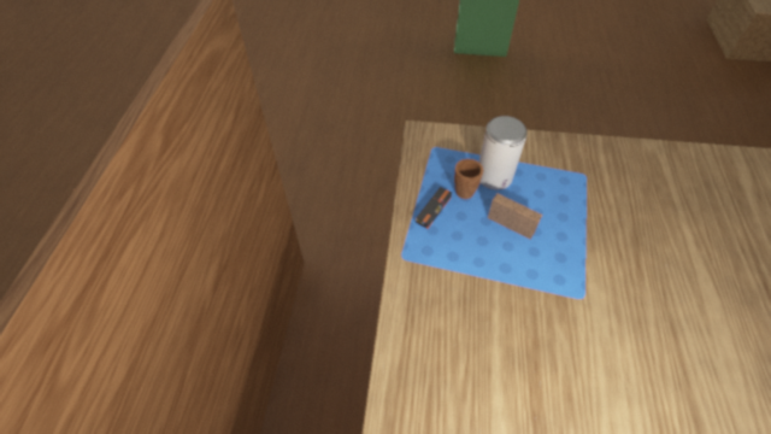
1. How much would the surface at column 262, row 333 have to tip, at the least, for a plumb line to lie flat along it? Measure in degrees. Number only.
0
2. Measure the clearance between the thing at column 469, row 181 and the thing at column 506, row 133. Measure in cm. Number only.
0.9
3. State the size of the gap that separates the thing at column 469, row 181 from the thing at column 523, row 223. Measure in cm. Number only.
3.8
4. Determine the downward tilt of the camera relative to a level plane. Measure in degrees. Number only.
53
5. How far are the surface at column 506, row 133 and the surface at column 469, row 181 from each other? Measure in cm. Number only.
9.8
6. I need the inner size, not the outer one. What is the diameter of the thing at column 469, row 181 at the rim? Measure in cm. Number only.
3.9
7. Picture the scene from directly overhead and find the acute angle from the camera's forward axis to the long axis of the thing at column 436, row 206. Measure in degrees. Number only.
34
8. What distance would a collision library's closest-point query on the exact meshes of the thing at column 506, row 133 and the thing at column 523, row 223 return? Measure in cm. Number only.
4.7
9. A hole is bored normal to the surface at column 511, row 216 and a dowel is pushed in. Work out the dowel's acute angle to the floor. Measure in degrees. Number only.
1
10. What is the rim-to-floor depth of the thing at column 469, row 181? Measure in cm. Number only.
5.9
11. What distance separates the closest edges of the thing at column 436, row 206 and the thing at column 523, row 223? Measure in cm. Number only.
7.4
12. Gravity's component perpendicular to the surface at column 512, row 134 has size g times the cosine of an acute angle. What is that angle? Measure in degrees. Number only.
2
